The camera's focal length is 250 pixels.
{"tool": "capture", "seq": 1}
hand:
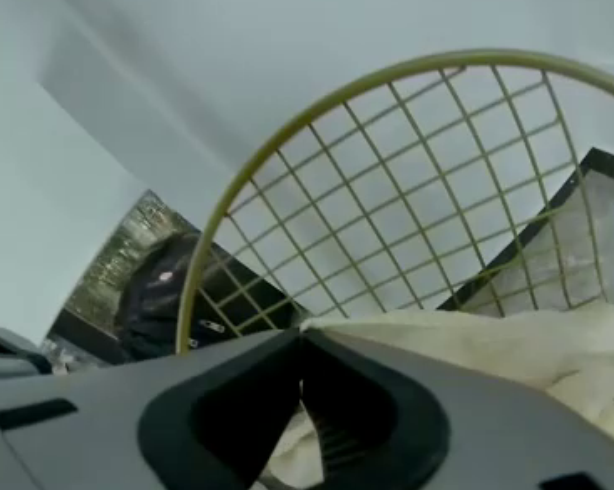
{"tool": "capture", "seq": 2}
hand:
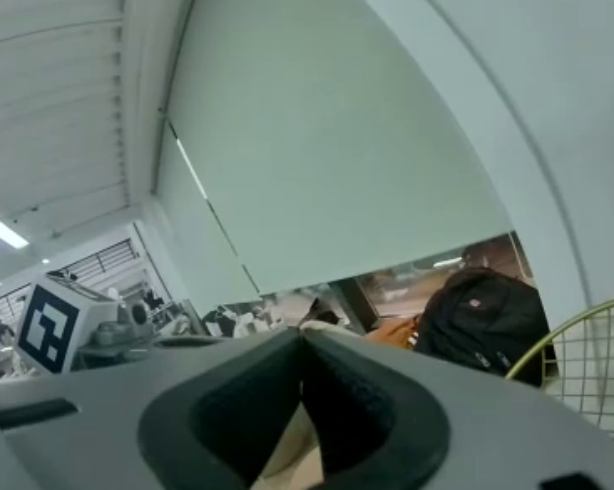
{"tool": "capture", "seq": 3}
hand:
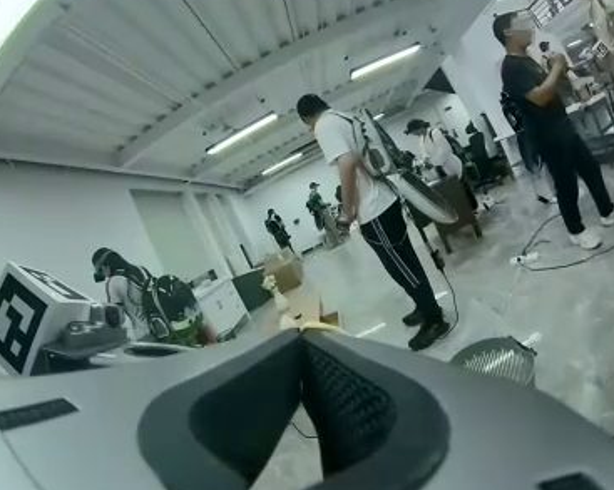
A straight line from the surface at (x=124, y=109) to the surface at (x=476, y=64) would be 213 inches long.
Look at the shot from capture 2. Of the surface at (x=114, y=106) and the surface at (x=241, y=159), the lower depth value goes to the surface at (x=241, y=159).
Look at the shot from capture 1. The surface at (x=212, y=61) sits 10 inches from the camera.
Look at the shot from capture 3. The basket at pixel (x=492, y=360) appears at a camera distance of 36 inches.
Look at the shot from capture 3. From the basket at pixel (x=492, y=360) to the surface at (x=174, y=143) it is 163 inches.
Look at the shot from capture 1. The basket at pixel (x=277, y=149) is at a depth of 9 inches.
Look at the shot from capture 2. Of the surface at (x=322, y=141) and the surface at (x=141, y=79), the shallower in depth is the surface at (x=322, y=141).
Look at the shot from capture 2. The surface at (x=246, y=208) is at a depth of 60 inches.
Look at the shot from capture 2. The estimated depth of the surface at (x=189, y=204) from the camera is 90 inches.
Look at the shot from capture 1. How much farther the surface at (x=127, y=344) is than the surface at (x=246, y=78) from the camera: 7 inches.
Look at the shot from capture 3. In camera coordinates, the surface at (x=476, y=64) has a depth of 130 inches.
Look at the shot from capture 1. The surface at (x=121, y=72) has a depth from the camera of 9 inches.
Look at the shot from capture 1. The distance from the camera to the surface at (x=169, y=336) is 17 inches.
